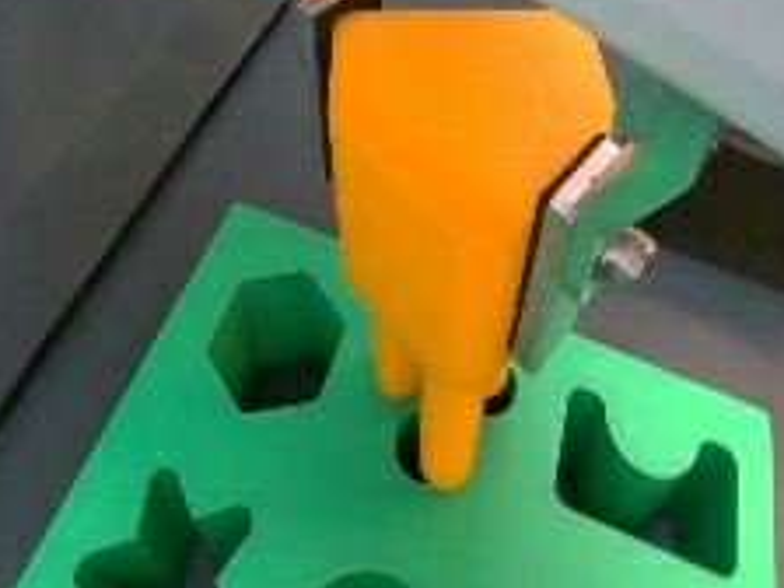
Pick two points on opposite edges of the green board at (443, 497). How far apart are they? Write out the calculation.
Actual size ~ 24.4 cm
Opposite edges: (71, 497), (771, 497)
Size in the image = 771 - 71 = 700 px
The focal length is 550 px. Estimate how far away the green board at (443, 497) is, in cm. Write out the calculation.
Distance = focal length * actual size / size in the image = 550 * 24.4 / 700 = 19.2 cm
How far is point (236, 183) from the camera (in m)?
0.322
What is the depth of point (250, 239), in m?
0.237
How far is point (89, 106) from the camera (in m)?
0.288
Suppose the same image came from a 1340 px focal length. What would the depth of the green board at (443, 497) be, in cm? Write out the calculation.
Distance = focal length * actual size / size in the image = 1340 * 24.4 / 700 = 46.7 cm
